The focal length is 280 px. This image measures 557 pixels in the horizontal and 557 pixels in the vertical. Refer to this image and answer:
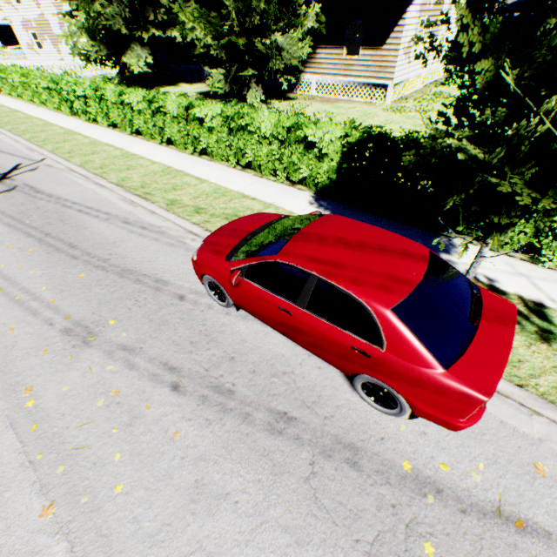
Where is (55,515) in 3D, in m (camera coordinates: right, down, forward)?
(-2.41, 2.56, 3.01)

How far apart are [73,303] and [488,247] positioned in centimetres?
695

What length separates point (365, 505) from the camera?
2988 millimetres

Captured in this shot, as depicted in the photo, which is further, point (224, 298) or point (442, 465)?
point (224, 298)

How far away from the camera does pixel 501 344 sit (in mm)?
3043

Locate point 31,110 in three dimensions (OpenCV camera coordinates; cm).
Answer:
(-1513, -1027, 1708)

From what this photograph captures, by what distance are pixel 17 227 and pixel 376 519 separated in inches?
388

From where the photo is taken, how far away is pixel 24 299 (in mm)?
5398

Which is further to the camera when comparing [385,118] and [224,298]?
[385,118]

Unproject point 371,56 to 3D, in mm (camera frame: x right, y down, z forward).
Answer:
(4966, -11914, 14922)

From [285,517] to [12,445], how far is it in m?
3.51

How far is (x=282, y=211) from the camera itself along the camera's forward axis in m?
7.31

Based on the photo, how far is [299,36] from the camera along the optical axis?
44.4ft

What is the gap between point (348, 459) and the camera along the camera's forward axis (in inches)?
130

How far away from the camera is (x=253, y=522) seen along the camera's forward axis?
2912 mm

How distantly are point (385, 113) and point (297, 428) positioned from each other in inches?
627

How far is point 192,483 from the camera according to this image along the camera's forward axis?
317 centimetres

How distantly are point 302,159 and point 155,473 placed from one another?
7405 millimetres

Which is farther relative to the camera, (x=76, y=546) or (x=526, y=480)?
(x=526, y=480)

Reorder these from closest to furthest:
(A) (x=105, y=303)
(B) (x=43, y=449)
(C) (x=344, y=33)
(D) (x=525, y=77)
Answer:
(D) (x=525, y=77), (B) (x=43, y=449), (A) (x=105, y=303), (C) (x=344, y=33)

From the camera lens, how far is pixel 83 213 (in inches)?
307

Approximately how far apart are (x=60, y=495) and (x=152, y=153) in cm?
1093

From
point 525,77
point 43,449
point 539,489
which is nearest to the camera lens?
point 525,77
